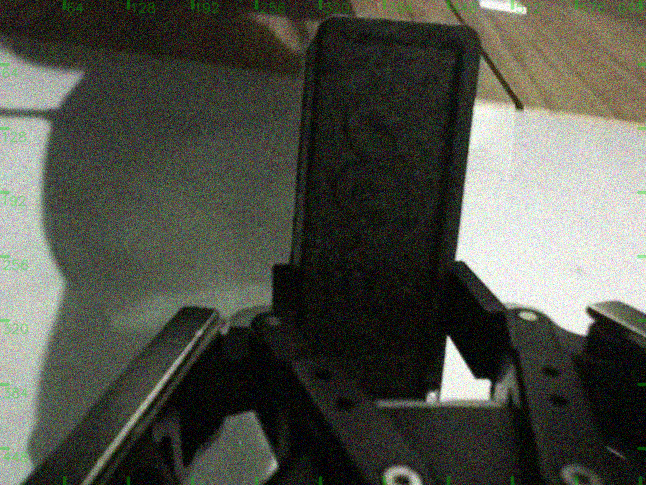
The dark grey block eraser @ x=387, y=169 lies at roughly 0.151 meters from the camera.
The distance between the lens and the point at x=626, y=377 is 0.116 meters.
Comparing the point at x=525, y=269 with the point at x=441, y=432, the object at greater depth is the point at x=525, y=269.
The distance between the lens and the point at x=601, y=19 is 0.921 meters.
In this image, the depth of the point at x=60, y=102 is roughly 0.409 meters.
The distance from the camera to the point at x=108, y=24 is 0.538 meters.
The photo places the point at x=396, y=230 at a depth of 0.153 meters.
